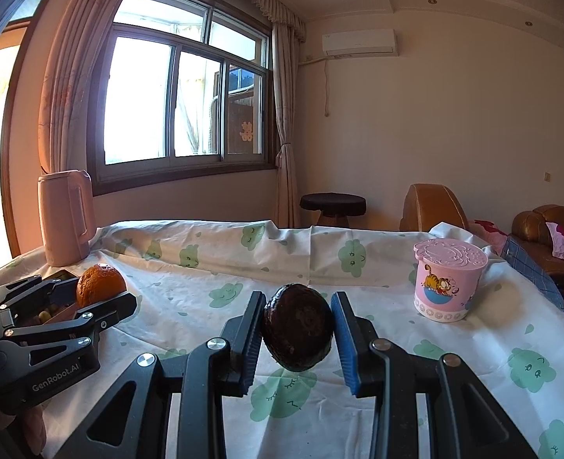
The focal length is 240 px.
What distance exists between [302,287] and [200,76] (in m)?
2.014

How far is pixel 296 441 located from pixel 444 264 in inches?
9.11

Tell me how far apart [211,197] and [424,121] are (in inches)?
80.55

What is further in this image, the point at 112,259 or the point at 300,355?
the point at 112,259

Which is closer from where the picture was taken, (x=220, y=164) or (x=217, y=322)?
(x=217, y=322)

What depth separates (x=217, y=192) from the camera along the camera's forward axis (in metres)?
1.808

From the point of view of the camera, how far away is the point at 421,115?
1.832 metres

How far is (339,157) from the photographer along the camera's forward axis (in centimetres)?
237.4

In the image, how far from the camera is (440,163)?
6.108 feet

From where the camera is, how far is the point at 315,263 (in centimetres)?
36.6

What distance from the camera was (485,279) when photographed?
0.238 metres

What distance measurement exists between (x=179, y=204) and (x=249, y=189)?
2.460 feet

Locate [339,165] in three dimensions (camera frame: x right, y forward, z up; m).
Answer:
(0.596, 2.398, 0.671)

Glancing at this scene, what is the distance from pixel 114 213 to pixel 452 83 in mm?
2923

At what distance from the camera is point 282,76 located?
2.035 m

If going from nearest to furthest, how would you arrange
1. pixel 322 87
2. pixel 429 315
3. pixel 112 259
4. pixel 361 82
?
pixel 429 315
pixel 112 259
pixel 361 82
pixel 322 87

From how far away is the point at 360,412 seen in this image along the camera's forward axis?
0.465 feet

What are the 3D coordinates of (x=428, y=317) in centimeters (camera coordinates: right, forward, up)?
(18.5, 24.9, -11.1)

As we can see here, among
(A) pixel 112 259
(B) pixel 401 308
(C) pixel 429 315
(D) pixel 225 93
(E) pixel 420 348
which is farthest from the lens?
(D) pixel 225 93

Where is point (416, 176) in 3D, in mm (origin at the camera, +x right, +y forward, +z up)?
(1292, 2020, 523)

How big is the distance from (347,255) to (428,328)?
6.65 inches

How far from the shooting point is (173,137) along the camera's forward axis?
4.681ft

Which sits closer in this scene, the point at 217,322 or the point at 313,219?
the point at 217,322
